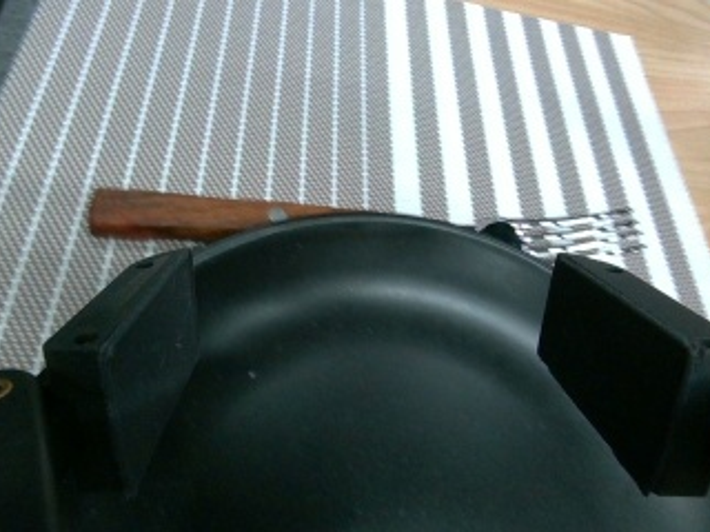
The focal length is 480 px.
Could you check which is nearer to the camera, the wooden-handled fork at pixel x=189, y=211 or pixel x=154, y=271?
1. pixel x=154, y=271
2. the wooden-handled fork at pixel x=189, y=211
1

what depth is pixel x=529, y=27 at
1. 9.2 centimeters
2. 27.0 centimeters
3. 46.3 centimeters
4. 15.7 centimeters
2

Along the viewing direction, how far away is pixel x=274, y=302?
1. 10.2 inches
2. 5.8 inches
2

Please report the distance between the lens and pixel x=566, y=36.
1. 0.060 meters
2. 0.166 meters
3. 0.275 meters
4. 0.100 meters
3

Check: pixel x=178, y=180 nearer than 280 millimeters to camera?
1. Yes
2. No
1

